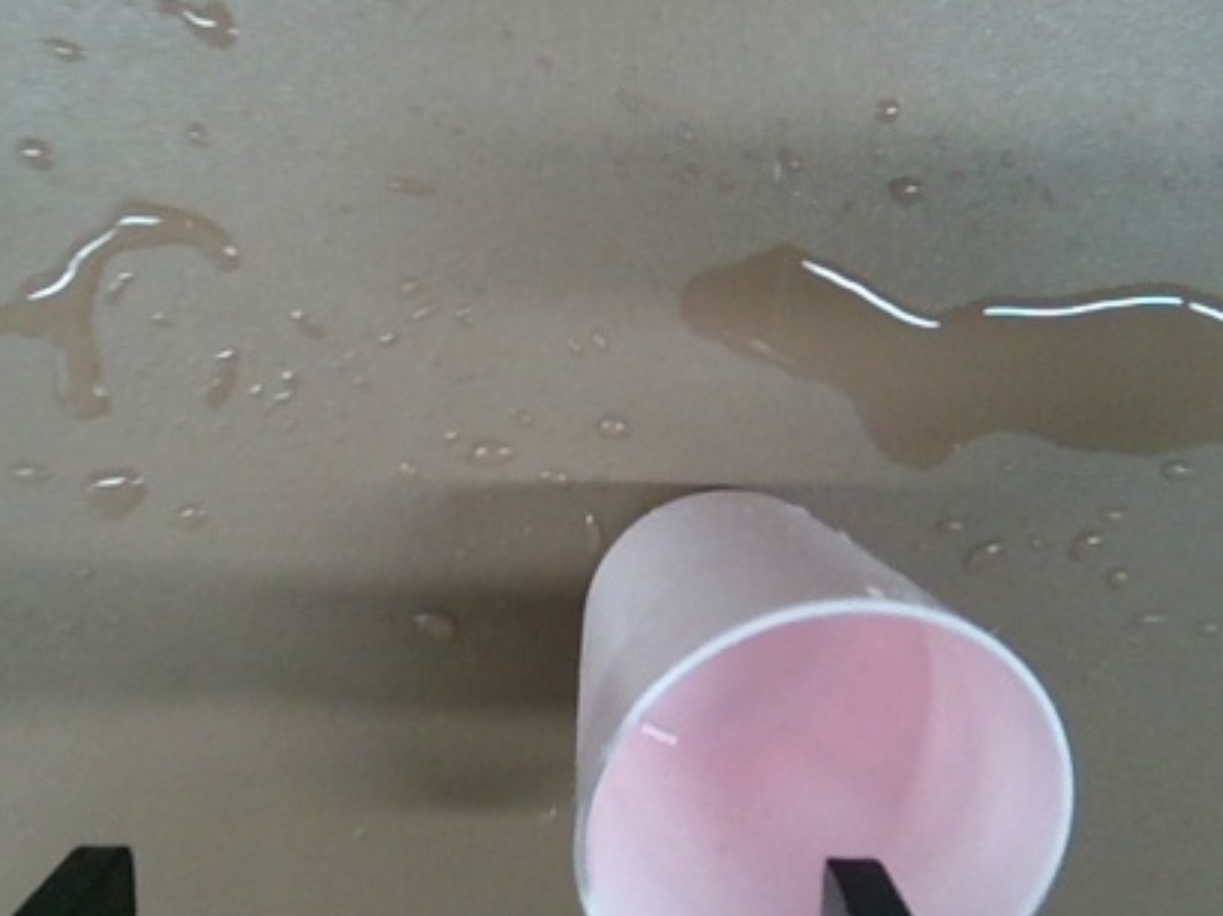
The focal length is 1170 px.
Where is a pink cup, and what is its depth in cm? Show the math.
Position in the image: (707, 635)
Endpoints: (577, 761), (1070, 773)
Apparent span = √((1070 - 577)² + (773 - 761)²) = 493 px
Real span ≈ 7.6 cm
Distance = focal length · real span / apparent span = 1170 · 7.6 / 493 = 18.0 cm
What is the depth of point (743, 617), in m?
0.171
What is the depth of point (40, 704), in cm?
25.2
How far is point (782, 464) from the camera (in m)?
0.247
